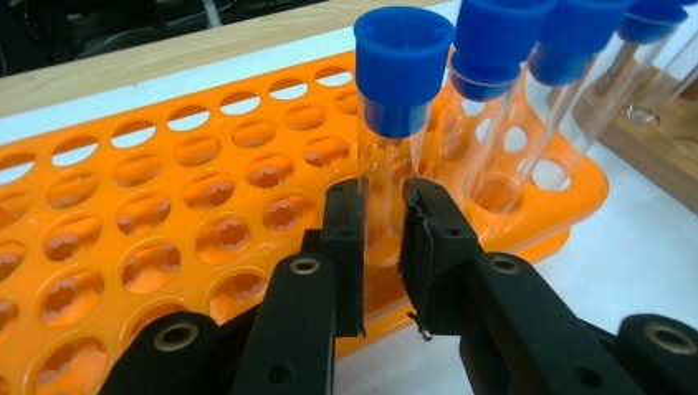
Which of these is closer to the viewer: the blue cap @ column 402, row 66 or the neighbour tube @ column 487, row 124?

The blue cap

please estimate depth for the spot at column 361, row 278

Around 7.7 cm

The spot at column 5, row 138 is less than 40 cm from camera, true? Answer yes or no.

Yes

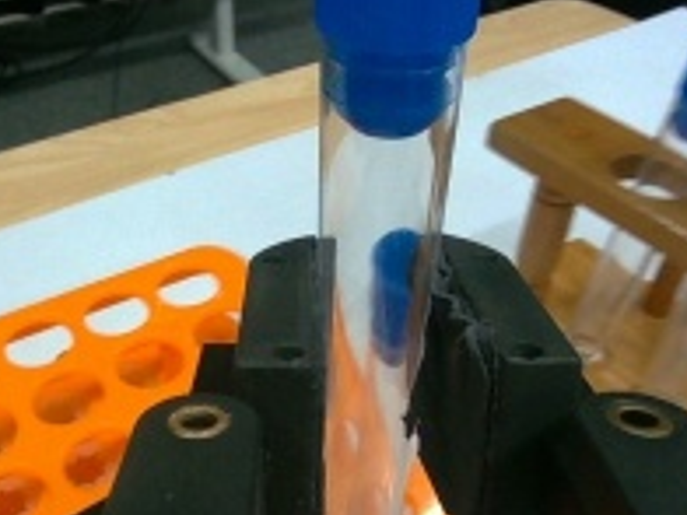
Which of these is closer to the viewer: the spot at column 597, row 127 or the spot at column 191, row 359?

The spot at column 191, row 359

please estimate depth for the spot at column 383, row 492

Around 8.8 cm

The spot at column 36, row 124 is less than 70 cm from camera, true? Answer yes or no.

No

